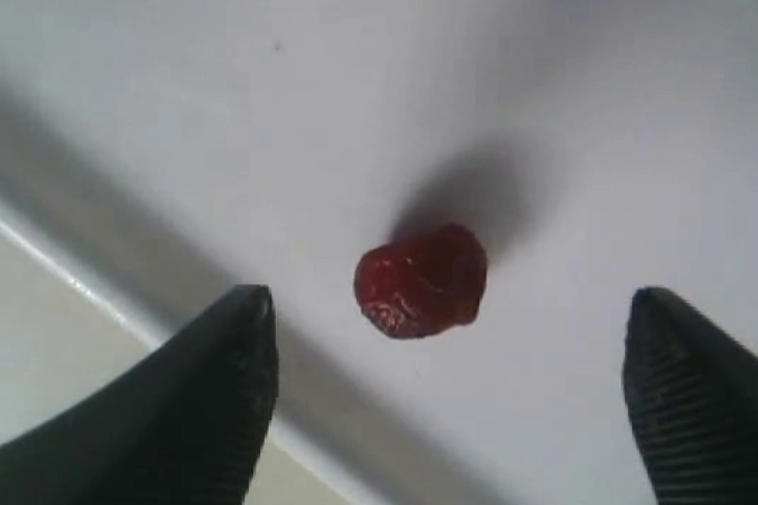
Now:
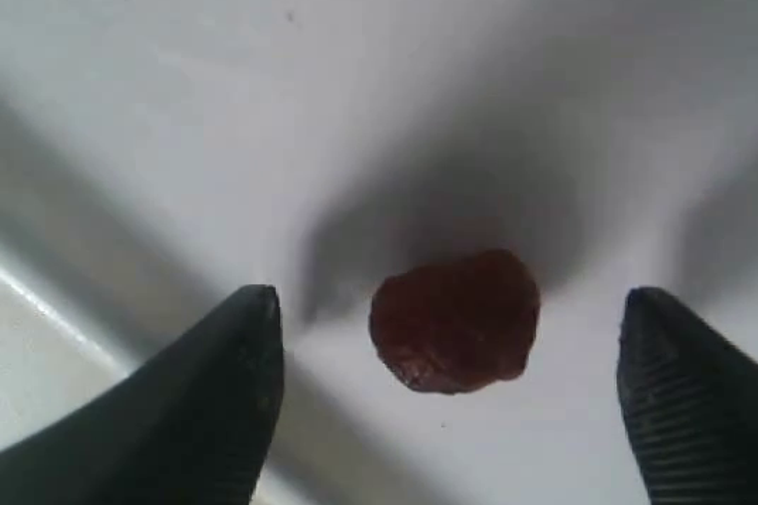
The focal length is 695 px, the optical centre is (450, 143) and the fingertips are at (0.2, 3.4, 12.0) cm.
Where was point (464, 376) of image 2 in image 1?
[430, 322]
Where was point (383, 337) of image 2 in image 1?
[365, 296]
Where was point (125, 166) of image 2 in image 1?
[148, 173]
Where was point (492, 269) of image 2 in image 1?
[450, 240]
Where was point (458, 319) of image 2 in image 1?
[423, 276]
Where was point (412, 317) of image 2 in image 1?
[388, 280]
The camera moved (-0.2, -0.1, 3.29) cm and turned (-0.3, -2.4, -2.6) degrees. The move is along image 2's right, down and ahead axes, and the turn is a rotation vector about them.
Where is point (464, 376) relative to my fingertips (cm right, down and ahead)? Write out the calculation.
Same point in image 1: (430, 322)
Lens distortion: small
Corrected for the turn = (430, 322) rotated by (0.3, 2.4, 2.6) degrees = (451, 318)
Disparity in y = 318 - 376 = -58 px
Pixels from centre = 318 - 143 = 175 px
Depth = (focal length × move down - pixels from centre × move ahead) / disparity = (695 × (-0.1) - 175 × 3.29) / (-58) = (-69.5 - 575.75) / (-58) = -645.25 / (-58) = 11.1 cm
Right of the camera = (x - centre x) × depth / focal length = (464 - 450) × 11.1 / 695 = 0.2 cm
Down from the camera = (y - centre y) × depth / focal length = (376 - 143) × 11.1 / 695 = 3.7 cm
Offset = (right, down, depth) - fingertips = (0.2, 3.7, 11.1) - (0.2, 3.4, 12.0) = (0.0, 0.3, -0.9) cm
Between the fingers? yes
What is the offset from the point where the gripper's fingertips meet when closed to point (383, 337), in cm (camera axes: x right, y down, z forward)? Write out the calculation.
Same point in image 1: (365, 296)
Lens distortion: small
Corrected for the turn = (365, 296) rotated by (0.3, 2.4, 2.6) degrees = (388, 288)
Disparity in y = 288 - 337 = -49 px
Pixels from centre = 288 - 143 = 145 px
Depth = (focal length × move down - pixels from centre × move ahead) / disparity = (695 × (-0.1) - 145 × 3.29) / (-49) = (-69.5 - 477.05) / (-49) = -546.55 / (-49) = 11.2 cm
Right of the camera = (x - centre x) × depth / focal length = (383 - 450) × 11.2 / 695 = -1.1 cm
Down from the camera = (y - centre y) × depth / focal length = (337 - 143) × 11.2 / 695 = 3.1 cm
Offset = (right, down, depth) - fingertips = (-1.1, 3.1, 11.2) - (0.2, 3.4, 12.0) = (-1.3, -0.3, -0.8) cm
Between the fingers? yes
